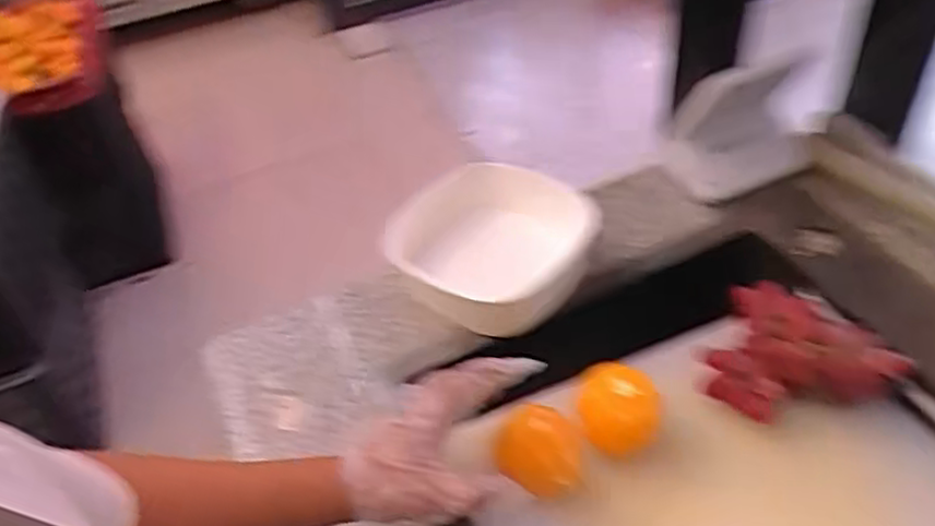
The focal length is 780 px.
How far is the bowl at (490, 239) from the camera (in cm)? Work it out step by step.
Edges: (383, 231), (601, 229)
True size ≈ 20.6 cm
Apparent size = sqrt((601 - 383)^2 + (231 - 229)^2) = 218 px
Depth = focal length * true size / apparent size = 780 * 20.6 / 218 = 73.7 cm
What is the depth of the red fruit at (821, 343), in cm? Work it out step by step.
Edges: (730, 288), (904, 378)
True size ≈ 15.7 cm
Apparent size = sqrt((904 - 730)^2 + (378 - 288)^2) = 196 px
Depth = focal length * true size / apparent size = 780 * 15.7 / 196 = 62.5 cm
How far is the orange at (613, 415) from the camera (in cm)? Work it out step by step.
Edges: (617, 362), (617, 457)
True size ≈ 7.4 cm
Apparent size = 457 - 362 = 95 px
Depth = focal length * true size / apparent size = 780 * 7.4 / 95 = 60.8 cm
